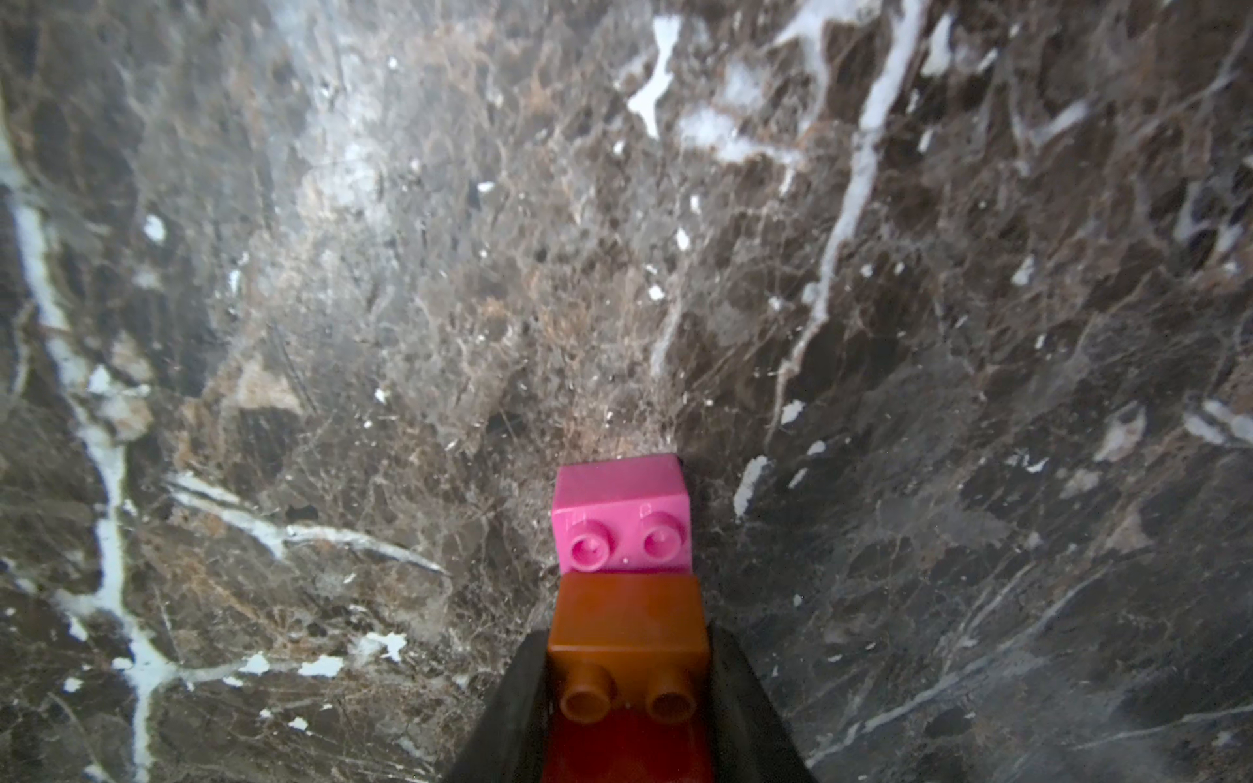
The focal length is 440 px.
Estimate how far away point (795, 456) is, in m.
0.119
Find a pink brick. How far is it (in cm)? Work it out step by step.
Location: (620, 504)
Edge pixels: (551, 514), (690, 513)
Size in the image = sqrt((690 - 551)**2 + (514 - 513)**2) = 139 px
True size ~ 3.2 cm
Distance = focal length * true size / size in the image = 440 * 3.2 / 139 = 10.1 cm
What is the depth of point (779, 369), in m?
0.110
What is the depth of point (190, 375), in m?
0.104
